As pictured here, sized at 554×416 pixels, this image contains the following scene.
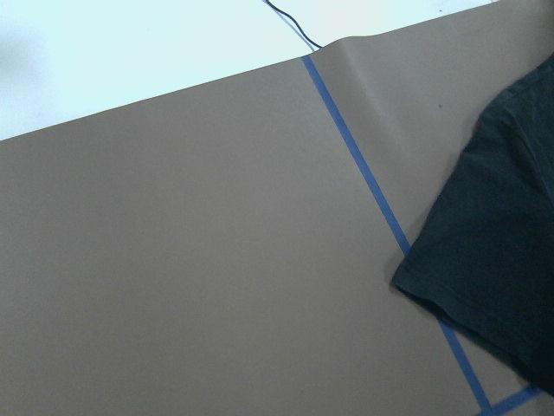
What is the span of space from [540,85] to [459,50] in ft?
0.339

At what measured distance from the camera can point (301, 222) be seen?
0.398 metres

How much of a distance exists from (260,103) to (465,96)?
0.786 feet

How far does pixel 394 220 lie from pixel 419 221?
0.086ft

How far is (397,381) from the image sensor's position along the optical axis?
353mm

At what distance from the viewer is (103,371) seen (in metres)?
0.336

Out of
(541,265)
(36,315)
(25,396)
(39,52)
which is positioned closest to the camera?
(25,396)

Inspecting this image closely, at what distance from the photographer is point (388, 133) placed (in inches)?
17.38

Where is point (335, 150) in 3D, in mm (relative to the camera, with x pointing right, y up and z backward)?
(62, 64, -429)

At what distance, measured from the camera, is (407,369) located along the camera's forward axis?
1.171ft

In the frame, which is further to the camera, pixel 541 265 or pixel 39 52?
pixel 39 52

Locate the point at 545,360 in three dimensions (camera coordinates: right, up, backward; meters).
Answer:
(0.246, -0.137, -0.366)

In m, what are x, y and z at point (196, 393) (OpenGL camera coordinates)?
(-0.067, -0.153, -0.336)

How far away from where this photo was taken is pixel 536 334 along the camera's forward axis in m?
0.373

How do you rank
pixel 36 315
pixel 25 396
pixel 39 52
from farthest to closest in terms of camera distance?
pixel 39 52
pixel 36 315
pixel 25 396

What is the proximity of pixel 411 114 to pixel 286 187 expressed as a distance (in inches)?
6.75

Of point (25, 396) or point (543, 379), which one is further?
point (543, 379)

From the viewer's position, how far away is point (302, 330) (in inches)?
14.24

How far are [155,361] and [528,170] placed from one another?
1.391 ft

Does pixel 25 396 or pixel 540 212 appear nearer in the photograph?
pixel 25 396

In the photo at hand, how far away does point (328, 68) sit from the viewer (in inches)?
18.29

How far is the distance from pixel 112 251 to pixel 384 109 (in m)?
0.322

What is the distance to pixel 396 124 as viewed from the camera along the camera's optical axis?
1.466ft
